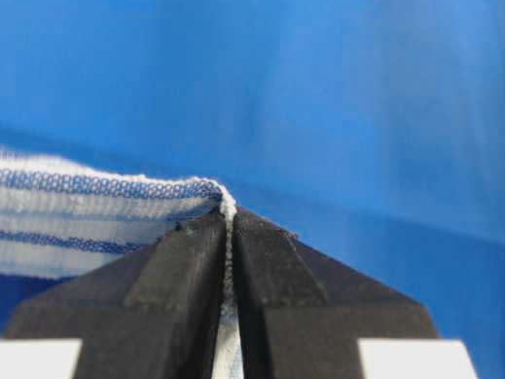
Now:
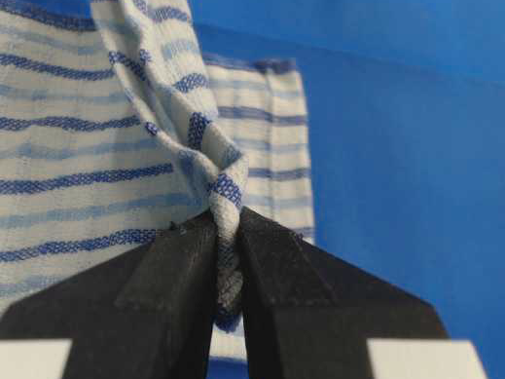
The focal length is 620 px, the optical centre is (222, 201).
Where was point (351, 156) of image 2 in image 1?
hidden
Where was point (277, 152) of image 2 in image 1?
hidden
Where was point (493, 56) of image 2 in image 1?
[430, 212]
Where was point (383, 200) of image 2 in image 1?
hidden
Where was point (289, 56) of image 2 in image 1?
hidden
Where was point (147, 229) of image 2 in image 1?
out of view
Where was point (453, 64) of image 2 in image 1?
[389, 221]
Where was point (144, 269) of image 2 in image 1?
on the gripper
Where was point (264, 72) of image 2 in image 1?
hidden
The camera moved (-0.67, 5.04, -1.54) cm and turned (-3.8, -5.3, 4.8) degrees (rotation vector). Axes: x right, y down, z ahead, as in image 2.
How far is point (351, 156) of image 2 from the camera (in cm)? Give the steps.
Same point in image 1: hidden, so can't triangulate
Depth by eye ≈ 27.3 cm
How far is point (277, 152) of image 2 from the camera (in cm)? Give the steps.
Same point in image 1: hidden, so can't triangulate
Depth by eye ≈ 25.3 cm
